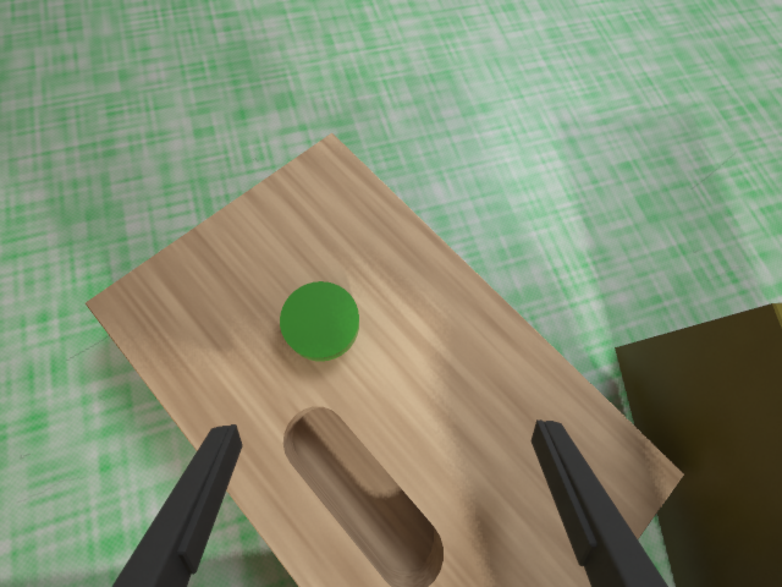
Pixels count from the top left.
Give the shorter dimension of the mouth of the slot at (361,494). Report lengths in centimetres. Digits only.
2.2
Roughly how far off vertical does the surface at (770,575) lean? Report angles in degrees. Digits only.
0
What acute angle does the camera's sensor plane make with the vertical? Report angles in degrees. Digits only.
72
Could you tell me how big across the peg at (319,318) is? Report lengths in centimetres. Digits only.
2.8
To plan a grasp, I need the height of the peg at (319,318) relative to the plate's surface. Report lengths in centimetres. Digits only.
0.9
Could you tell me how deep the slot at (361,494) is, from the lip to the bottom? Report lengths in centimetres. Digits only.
1.9
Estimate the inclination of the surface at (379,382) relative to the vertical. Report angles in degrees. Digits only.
90
